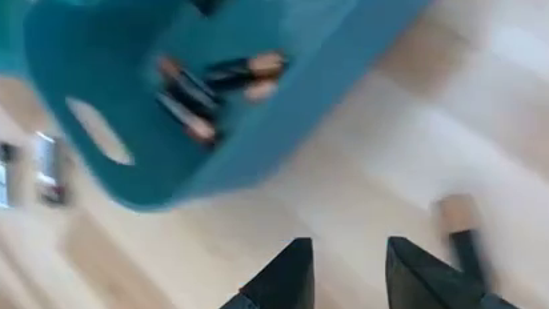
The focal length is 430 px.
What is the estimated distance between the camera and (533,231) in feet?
0.595

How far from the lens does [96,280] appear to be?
296 millimetres

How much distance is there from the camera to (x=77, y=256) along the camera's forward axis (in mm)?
306

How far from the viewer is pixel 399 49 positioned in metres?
0.219

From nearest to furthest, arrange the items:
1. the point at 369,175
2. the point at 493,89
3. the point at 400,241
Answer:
the point at 400,241
the point at 493,89
the point at 369,175

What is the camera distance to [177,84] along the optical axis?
0.874ft

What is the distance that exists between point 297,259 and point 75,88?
197 mm

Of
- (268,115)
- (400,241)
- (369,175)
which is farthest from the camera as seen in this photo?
(369,175)

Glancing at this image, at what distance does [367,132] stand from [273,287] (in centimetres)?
15.7

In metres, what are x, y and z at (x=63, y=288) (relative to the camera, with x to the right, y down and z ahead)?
(-0.149, 0.095, 0.309)

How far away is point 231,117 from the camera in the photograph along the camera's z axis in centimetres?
25.5

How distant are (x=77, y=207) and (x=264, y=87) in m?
0.167

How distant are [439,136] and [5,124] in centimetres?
32.7

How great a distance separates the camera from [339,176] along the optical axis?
0.740 ft

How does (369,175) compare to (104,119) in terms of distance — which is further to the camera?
(104,119)

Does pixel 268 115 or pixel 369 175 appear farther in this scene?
pixel 369 175

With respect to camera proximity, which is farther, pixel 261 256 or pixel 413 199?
pixel 261 256

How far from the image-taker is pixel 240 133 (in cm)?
17.2

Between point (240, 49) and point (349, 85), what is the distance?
0.240ft

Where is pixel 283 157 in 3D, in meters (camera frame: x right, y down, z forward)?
(0.005, 0.002, 0.232)

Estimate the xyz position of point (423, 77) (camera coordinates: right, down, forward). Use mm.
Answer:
(73, -38, 212)

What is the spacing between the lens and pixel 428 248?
20.1 centimetres

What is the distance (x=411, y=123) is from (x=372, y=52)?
39 mm
